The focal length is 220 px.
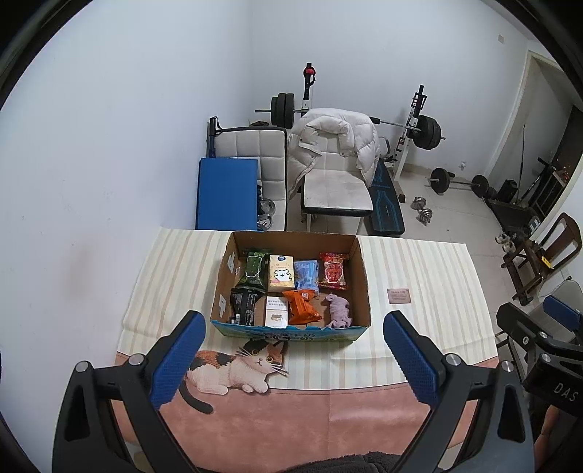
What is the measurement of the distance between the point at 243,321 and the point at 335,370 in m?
0.246

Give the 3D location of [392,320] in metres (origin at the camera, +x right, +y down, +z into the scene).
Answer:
(0.051, 0.037, 0.100)

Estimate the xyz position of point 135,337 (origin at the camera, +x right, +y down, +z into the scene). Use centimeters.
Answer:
(-43.6, 25.5, 47.1)

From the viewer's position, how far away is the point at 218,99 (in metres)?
1.001

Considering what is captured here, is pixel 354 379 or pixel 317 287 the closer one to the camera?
pixel 354 379

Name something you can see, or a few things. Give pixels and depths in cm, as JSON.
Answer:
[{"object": "purple soft toy", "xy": [339, 309], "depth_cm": 50.1}, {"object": "green pack", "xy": [255, 269], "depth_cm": 56.6}, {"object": "jacket", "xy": [365, 137], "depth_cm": 122.7}, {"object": "blue pack", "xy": [306, 275], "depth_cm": 56.1}, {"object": "orange pack", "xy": [301, 307], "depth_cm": 50.0}, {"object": "red pack", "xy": [333, 271], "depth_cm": 57.8}]

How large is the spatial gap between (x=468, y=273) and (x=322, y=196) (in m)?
0.892

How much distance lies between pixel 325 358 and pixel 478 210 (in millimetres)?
2717

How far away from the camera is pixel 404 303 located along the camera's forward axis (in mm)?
562

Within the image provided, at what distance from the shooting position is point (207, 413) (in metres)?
0.378

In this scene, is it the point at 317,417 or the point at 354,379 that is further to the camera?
the point at 354,379

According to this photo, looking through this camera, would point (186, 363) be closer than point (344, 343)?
Yes

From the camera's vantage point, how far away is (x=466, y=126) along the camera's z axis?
1.636 meters

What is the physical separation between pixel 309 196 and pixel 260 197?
28.2 centimetres

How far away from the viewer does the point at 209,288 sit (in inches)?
22.90

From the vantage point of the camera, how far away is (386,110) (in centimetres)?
173.8

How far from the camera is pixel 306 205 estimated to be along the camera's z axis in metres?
1.226

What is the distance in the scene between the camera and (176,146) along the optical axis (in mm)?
720
